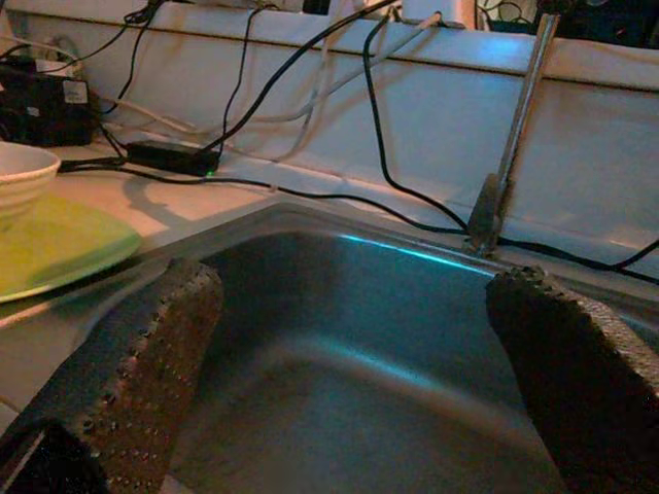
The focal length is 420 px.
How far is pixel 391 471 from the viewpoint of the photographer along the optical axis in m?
0.391

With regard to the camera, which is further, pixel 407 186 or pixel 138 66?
pixel 138 66

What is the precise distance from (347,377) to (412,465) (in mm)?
125

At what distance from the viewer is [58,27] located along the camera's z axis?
73.3cm

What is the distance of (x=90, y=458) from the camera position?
2.14 inches

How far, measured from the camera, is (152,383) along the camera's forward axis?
0.067 metres

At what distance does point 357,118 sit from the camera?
53.7 centimetres

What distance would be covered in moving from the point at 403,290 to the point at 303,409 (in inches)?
6.77

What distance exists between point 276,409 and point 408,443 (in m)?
0.142

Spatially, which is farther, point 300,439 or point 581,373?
point 300,439

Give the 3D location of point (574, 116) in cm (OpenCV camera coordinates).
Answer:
(26.3, -13.3, 43.8)

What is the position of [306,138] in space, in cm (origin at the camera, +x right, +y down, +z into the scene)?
(-3.1, -14.4, 58.1)

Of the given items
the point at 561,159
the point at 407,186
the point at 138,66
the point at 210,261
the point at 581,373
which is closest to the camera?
the point at 581,373

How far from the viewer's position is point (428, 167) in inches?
20.37

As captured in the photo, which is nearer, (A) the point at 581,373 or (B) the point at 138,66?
(A) the point at 581,373

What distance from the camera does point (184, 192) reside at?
0.544 meters

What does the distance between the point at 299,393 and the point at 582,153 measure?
410mm

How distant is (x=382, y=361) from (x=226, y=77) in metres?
0.448

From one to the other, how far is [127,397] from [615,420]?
0.076 metres

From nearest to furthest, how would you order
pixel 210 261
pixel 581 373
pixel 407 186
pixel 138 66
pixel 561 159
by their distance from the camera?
pixel 581 373
pixel 210 261
pixel 561 159
pixel 407 186
pixel 138 66

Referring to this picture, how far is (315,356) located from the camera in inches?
20.05

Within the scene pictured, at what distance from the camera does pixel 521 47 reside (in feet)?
1.398

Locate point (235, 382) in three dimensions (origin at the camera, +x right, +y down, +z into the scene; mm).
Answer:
(-101, 153, 447)
